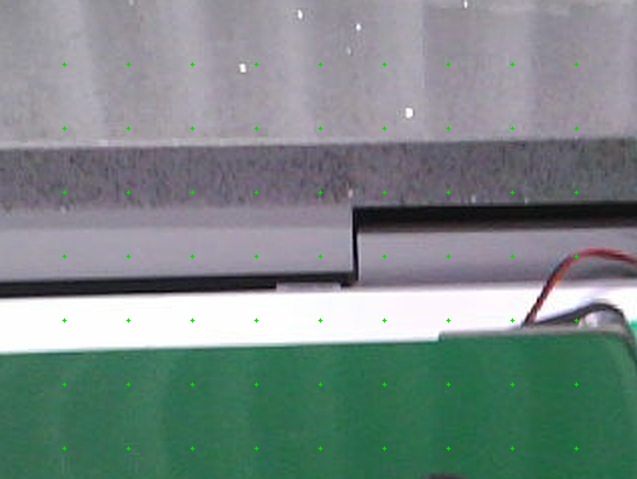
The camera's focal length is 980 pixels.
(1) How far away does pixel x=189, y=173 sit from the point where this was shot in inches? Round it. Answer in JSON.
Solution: {"estimate_in": 21}
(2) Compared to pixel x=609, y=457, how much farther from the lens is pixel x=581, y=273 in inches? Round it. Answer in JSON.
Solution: {"estimate_in": 10}
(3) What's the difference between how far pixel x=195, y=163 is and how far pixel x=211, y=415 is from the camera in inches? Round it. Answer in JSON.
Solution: {"estimate_in": 8}
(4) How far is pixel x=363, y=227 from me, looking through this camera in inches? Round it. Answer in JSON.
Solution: {"estimate_in": 23}
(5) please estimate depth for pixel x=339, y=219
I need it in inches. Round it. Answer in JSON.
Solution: {"estimate_in": 23}
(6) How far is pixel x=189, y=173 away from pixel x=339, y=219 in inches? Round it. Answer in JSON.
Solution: {"estimate_in": 4}
